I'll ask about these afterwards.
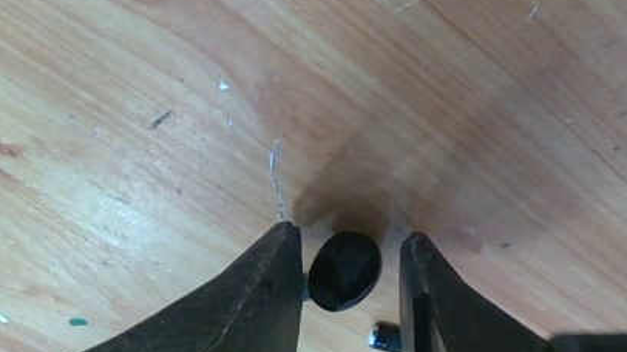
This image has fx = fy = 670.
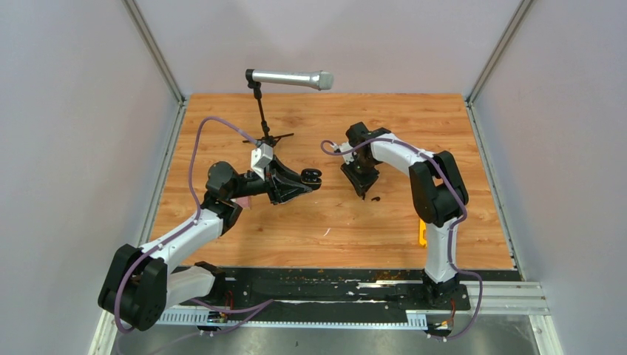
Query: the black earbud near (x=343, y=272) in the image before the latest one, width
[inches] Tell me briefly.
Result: Roughly 0.8 inches.
